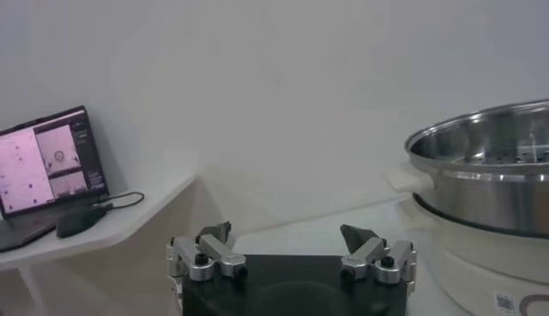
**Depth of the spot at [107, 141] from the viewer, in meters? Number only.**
0.791

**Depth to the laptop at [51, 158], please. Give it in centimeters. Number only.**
78.0

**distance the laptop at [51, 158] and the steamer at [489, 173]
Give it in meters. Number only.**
0.980

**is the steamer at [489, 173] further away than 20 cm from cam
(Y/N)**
Y

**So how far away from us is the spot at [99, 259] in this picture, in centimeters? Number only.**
88.9

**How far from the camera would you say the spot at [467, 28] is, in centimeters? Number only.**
62.3

